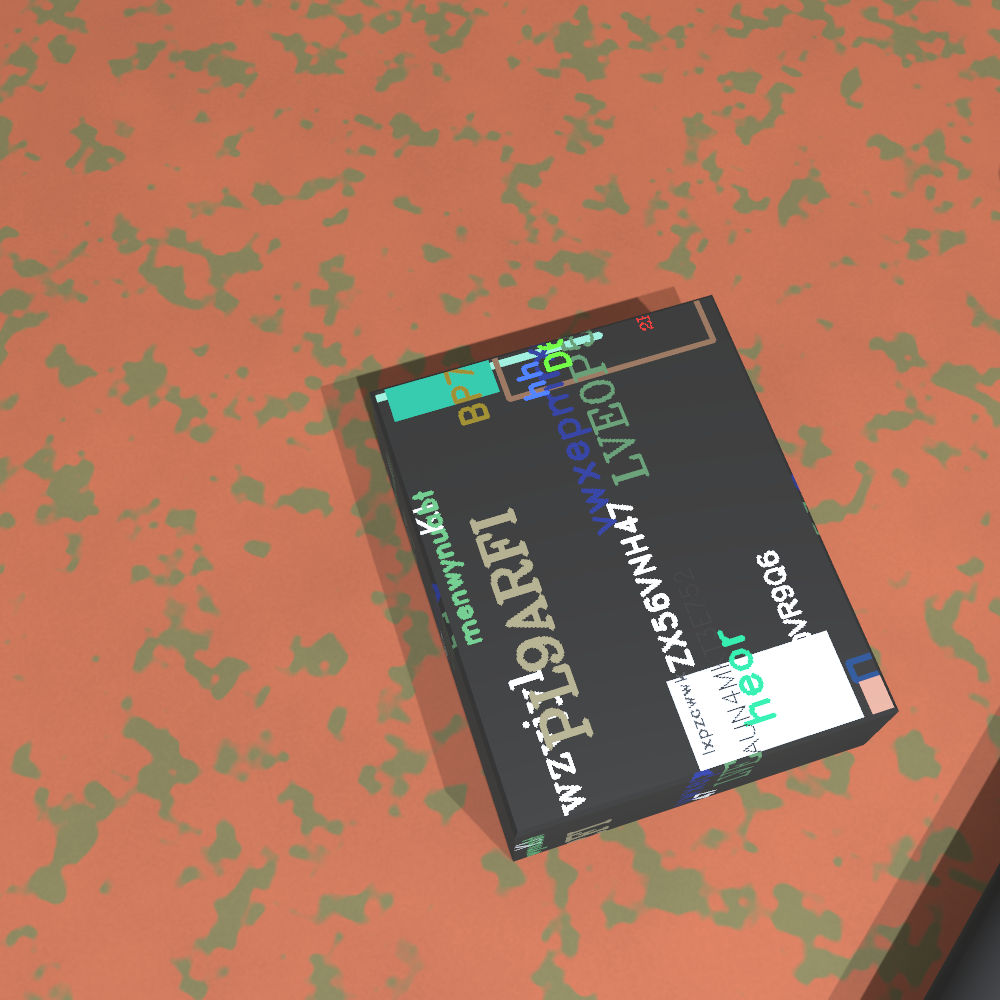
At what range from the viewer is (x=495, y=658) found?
0.250m

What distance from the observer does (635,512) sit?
0.262m

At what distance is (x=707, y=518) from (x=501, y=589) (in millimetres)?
41

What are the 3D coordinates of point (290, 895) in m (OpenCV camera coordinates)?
(-0.039, 0.074, 0.260)

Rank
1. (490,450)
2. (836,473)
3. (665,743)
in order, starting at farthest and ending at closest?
(836,473), (490,450), (665,743)

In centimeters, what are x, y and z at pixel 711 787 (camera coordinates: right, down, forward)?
(3.9, 5.3, 25.8)

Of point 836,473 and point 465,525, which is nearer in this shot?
point 465,525

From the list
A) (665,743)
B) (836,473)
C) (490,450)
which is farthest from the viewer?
(836,473)

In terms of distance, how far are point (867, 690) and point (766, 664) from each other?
18 mm

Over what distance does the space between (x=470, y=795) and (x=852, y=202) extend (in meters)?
0.162

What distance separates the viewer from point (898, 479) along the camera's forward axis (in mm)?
294

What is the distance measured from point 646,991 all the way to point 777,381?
130 mm

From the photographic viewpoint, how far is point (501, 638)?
0.252 meters

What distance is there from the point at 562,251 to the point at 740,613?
104 millimetres

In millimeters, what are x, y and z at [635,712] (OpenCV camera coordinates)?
(24, 38, 246)

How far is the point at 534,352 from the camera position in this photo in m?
0.275

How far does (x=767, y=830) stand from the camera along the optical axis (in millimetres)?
265

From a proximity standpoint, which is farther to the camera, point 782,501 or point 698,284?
point 698,284

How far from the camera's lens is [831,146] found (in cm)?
32.8

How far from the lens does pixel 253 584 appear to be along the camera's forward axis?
0.285 m

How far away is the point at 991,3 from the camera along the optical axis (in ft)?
1.134

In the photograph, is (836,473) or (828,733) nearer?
(828,733)

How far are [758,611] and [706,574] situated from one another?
0.038 feet
